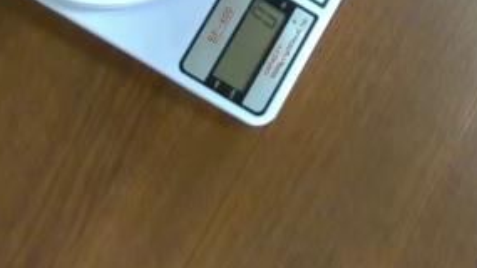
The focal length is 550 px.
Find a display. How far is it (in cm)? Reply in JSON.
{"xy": [263, 19], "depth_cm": 31.3}
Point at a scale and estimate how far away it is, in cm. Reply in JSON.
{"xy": [216, 9], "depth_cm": 30.9}
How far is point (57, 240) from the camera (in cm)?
31.2
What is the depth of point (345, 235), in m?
0.318
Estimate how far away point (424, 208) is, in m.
0.321
